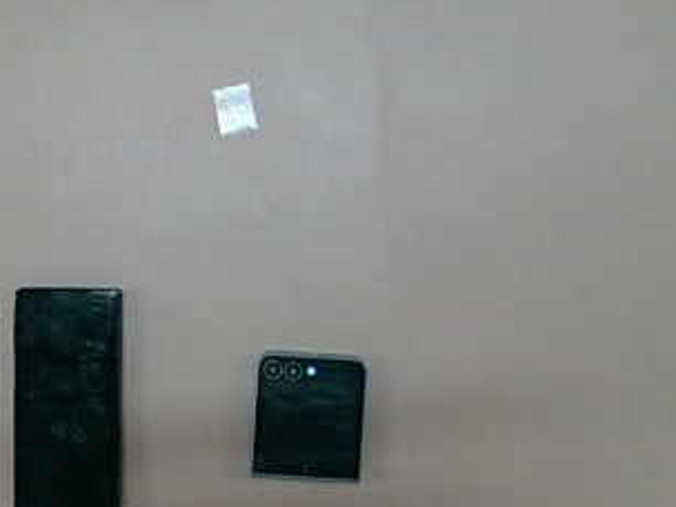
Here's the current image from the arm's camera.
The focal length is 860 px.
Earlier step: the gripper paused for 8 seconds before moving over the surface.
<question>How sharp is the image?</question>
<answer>The image is somewhat soft and grainy, with little fine detail.</answer>
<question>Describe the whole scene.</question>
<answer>A plain, pinkish-beige surface holds three separate items. A small whitish square piece lies near the top, a black rectangular slab runs off the bottom-left edge, and a compact dark phone with two camera lenses sits near the bottom centre.</answer>
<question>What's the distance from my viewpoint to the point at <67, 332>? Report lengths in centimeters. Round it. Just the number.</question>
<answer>55</answer>
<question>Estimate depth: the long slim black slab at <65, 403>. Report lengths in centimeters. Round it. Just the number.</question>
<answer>55</answer>
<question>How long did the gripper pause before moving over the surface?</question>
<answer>8 seconds</answer>
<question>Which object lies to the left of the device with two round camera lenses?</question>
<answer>A black rectangular slab lies to its left.</answer>
